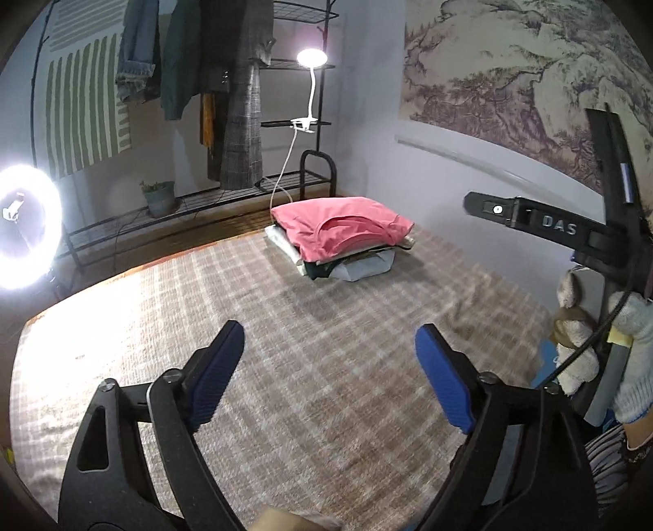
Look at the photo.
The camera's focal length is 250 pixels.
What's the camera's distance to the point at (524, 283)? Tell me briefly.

From the lens, the point at (524, 283) is about 85.9 cm away.

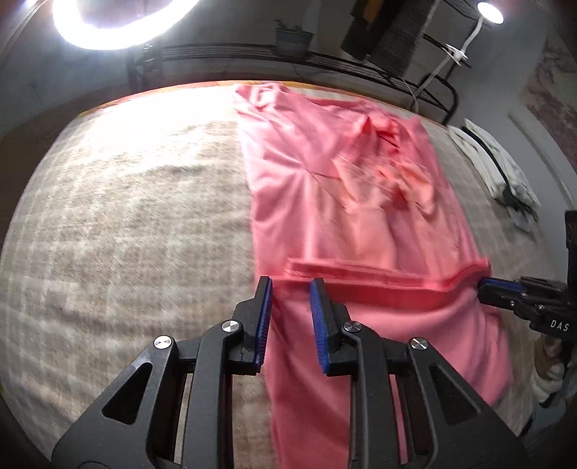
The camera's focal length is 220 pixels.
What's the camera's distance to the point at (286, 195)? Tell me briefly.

From the lens, the point at (286, 195) is about 16.6 cm away.

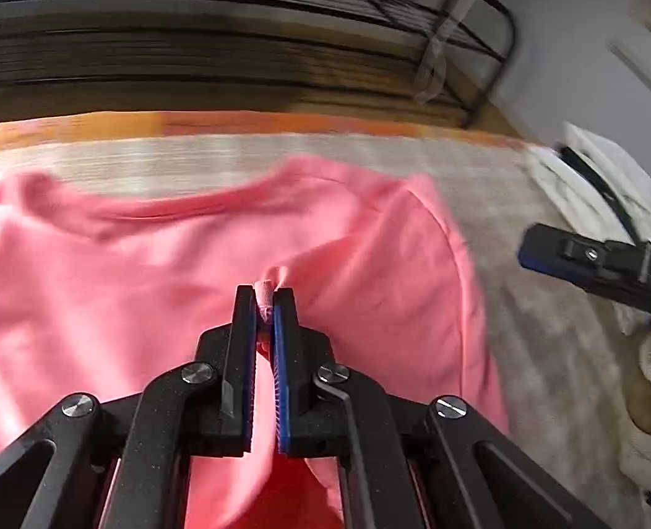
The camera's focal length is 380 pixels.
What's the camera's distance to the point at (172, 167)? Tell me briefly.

From the lens, the point at (172, 167) is about 17.7 cm away.

